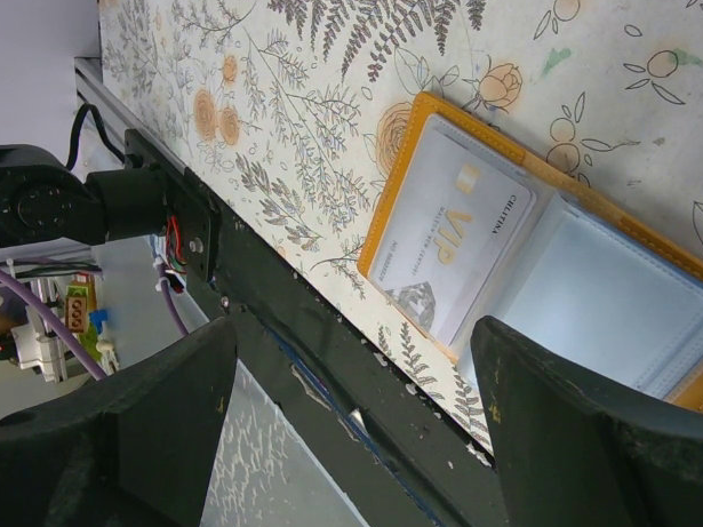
[request] Determine how far the end effector tips are from the card holder at pixel (689, 338). Report lengths in cm. Return JSON.
[reply] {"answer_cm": 10}
[request] How far would the fingers have to move in a straight line to touch the pale silver VIP card at pixel (461, 207), in cm? Return JSON.
[reply] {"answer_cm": 8}
